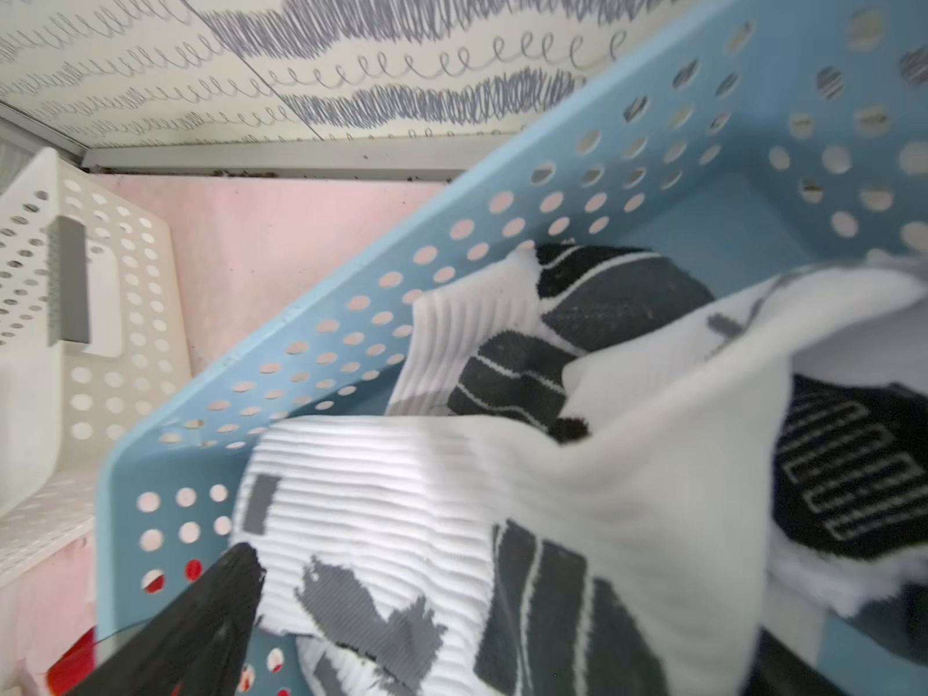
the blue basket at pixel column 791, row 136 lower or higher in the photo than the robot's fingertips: Higher.
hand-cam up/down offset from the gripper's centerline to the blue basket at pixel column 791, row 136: 3.4in up.
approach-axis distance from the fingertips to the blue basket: 3.2in.
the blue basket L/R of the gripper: Right.
